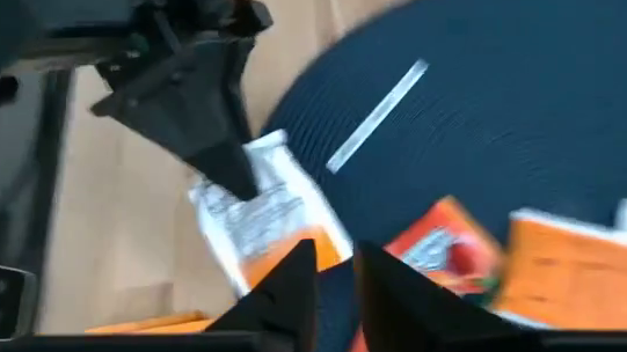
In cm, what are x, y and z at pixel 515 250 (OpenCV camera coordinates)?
(10.7, 4.0, 20.0)

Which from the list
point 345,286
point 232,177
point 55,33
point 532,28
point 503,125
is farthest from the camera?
point 532,28

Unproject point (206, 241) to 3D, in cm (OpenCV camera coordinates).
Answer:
(-6.8, 4.2, 23.7)

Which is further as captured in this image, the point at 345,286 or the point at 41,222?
the point at 41,222

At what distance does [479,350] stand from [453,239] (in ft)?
0.57

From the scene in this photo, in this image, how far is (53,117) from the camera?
0.30m

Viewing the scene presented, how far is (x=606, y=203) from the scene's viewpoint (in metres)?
0.21

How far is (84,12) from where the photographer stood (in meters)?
0.10

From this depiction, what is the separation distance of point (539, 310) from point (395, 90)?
156 millimetres

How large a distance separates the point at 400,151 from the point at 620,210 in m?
0.12

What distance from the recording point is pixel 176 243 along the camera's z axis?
23.9 cm

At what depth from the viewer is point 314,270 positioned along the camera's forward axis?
0.08 meters

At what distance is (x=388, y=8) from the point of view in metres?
0.29

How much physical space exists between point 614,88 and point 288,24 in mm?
227

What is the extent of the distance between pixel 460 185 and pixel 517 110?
0.211ft

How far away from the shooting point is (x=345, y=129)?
253 mm

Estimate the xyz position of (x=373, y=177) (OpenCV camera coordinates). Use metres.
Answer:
(0.038, 0.001, 0.236)

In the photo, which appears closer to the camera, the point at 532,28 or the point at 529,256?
the point at 529,256

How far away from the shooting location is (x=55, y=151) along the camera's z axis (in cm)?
28.6

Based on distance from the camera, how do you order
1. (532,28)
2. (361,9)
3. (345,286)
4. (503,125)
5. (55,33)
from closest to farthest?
(55,33) → (345,286) → (503,125) → (532,28) → (361,9)

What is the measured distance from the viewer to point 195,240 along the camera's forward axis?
238 mm

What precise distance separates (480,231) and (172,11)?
0.19 m
